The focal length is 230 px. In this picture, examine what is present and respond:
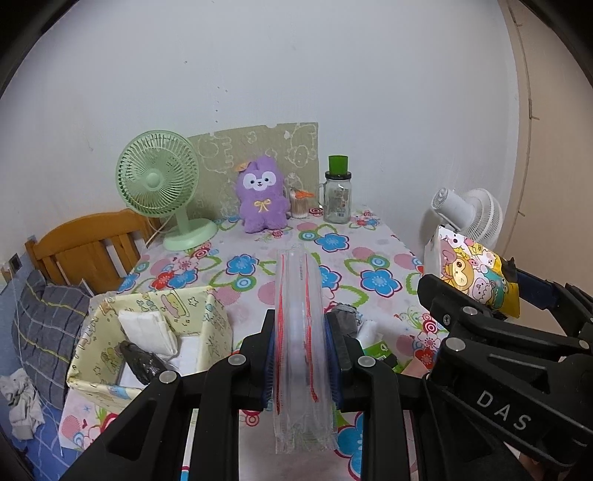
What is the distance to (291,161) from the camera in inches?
25.97

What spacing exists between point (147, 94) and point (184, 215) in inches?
17.00

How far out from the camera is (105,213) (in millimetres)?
595

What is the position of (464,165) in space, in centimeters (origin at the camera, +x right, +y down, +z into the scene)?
(69.8, -39.5, 71.5)

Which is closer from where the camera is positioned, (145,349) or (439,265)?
(439,265)

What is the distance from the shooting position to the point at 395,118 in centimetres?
60.8

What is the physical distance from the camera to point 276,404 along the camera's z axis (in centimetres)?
7.6

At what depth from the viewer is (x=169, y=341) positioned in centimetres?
26.1

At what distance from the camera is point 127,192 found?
0.41 meters

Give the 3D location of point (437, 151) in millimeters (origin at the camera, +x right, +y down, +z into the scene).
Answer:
(529, -408, 679)

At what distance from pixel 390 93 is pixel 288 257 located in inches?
29.71

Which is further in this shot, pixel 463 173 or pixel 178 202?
pixel 463 173

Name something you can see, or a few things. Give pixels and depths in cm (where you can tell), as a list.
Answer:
- yellow box (216,327): 24.6 cm
- purple plush (262,200): 58.3 cm
- clear plastic packet (302,333)

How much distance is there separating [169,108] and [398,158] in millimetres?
770

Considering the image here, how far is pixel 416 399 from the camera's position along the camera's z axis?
6.0cm

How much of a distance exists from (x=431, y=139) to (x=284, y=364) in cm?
89.8

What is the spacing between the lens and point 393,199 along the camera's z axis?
2.522 feet

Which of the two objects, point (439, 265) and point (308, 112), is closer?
point (439, 265)
